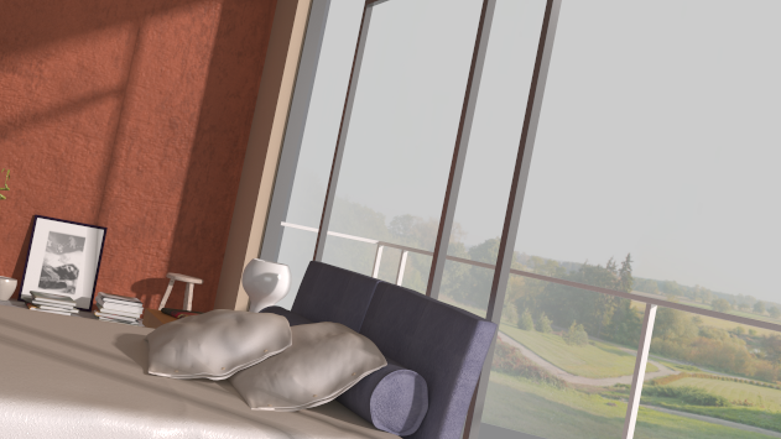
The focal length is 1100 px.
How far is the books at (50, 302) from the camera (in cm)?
674.1
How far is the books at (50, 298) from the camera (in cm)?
674.6
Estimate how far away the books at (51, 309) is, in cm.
673.8
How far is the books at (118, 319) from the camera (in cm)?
686.0
